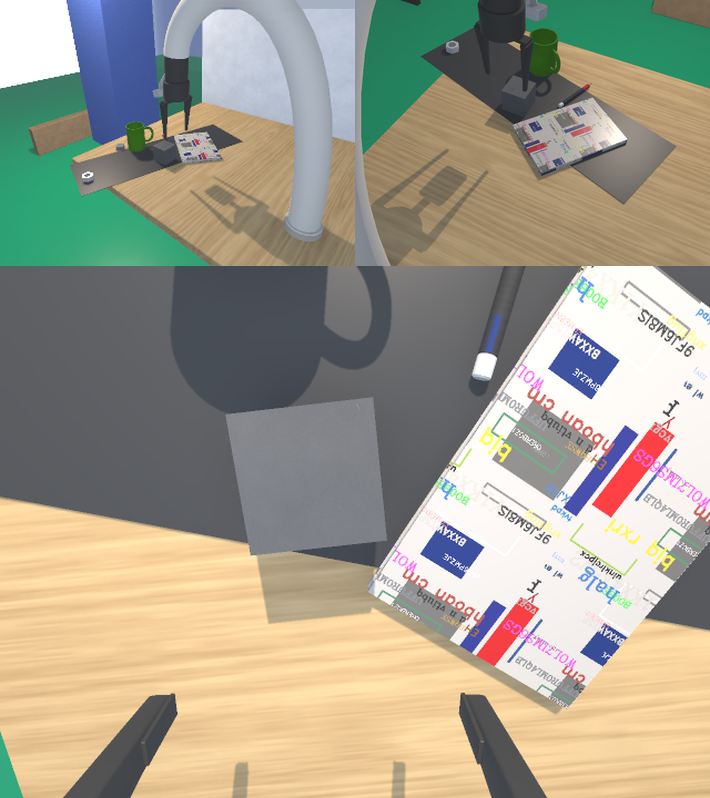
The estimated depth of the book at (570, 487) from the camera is 22.6 cm.
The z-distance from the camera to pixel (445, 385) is 22.4 cm.
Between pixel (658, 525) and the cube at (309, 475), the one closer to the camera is the cube at (309, 475).
